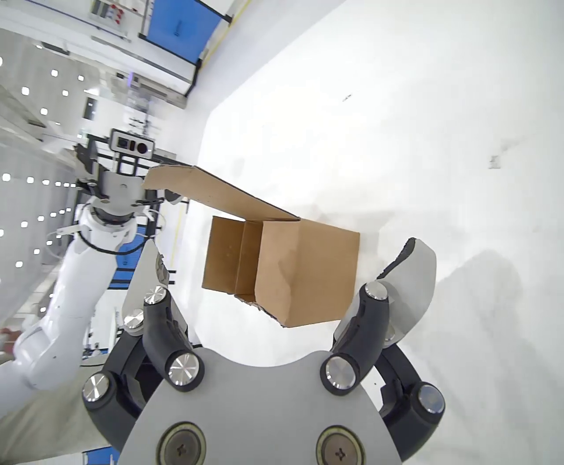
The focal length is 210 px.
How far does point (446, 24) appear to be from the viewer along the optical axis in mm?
152

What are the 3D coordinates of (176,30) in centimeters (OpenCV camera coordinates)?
(-122.6, -264.8, 269.4)

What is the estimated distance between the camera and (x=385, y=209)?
180 millimetres

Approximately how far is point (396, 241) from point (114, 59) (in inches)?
163.98

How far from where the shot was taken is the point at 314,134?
270 mm

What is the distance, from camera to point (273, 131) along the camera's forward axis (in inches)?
13.84

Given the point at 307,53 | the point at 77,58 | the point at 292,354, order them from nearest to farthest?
the point at 292,354 < the point at 307,53 < the point at 77,58

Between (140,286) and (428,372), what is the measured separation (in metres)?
0.188

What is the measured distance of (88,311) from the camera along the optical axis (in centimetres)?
43.7

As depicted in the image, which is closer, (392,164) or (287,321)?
(287,321)

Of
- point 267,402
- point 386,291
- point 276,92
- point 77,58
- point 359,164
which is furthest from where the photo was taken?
point 77,58

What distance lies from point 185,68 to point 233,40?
1193 mm

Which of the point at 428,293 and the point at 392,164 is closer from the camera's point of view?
the point at 428,293

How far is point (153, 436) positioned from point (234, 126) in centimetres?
52.8

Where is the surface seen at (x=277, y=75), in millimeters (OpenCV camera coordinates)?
(15, -270, 368)

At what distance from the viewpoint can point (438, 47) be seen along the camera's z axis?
15.7 cm

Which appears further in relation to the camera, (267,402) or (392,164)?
(392,164)

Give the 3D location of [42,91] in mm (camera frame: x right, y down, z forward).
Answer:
(-3803, -2294, 3258)

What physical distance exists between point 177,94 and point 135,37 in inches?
34.82

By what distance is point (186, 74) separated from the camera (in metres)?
3.225

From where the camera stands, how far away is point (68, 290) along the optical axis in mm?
395

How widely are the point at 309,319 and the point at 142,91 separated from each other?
14.056ft

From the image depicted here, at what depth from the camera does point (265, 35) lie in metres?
1.776
